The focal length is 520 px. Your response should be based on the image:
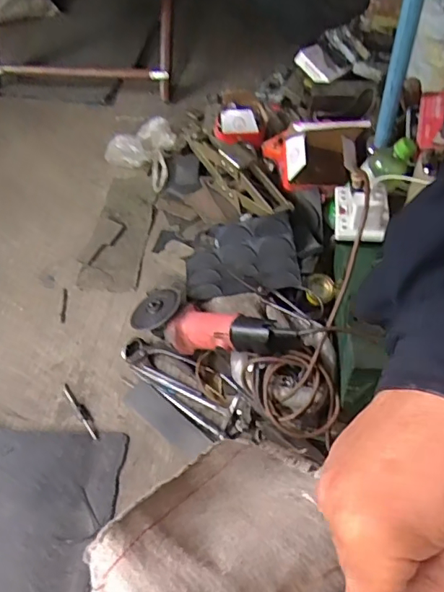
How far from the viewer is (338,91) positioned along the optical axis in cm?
93.1

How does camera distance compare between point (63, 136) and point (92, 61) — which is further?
point (92, 61)

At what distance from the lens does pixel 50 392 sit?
2.666 ft

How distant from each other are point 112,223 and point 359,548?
880 mm

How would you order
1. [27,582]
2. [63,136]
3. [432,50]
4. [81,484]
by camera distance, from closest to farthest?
[27,582]
[81,484]
[432,50]
[63,136]

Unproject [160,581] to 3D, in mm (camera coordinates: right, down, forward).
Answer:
(-29, 136, 249)

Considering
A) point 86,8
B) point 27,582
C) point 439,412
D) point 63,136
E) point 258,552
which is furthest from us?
point 86,8

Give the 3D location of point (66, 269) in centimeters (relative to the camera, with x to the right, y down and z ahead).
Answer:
(-28.5, -4.9, 94.7)

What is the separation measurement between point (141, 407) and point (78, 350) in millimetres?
156

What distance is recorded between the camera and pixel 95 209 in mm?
1009

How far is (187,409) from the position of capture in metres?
0.784

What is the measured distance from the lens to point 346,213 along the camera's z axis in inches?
29.87

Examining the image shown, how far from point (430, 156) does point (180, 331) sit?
1.418 ft

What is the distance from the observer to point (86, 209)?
1013 millimetres

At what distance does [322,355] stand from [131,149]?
53.6 centimetres

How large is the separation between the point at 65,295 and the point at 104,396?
216 millimetres

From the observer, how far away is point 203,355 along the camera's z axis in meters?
0.823

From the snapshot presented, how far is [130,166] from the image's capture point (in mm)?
1042

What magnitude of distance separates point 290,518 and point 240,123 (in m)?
0.837

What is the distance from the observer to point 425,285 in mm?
235

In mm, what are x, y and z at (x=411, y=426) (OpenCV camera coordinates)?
(72, 50, 196)

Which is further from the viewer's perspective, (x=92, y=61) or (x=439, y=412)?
(x=92, y=61)

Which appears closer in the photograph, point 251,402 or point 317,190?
point 251,402
